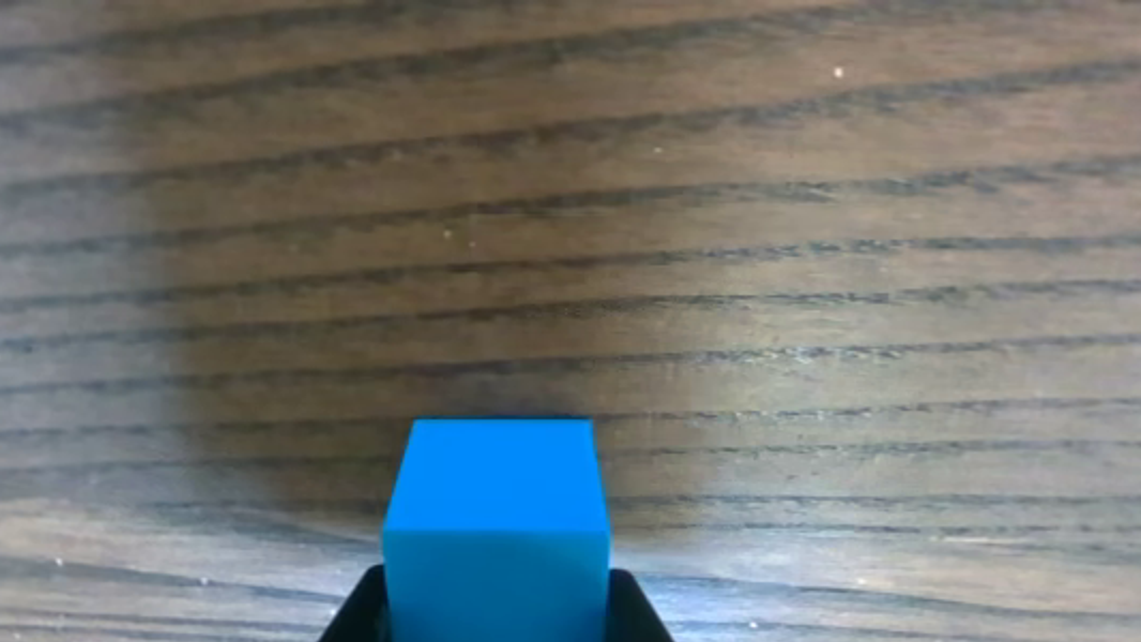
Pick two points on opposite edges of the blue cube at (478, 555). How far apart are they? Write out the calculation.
Physical size ≈ 2.6 cm
Edge pixels: (384, 555), (609, 555)
Apparent size = 609 - 384 = 225 px
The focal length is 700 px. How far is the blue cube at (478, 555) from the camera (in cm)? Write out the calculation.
Depth = focal length · physical size / apparent size = 700 · 2.6 / 225 = 8.1 cm
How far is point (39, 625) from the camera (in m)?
0.12
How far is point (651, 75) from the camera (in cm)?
8.7
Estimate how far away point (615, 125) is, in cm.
8.9
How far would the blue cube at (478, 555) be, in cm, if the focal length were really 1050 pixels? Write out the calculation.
Depth = focal length · physical size / apparent size = 1050 · 2.6 / 225 = 12.1 cm
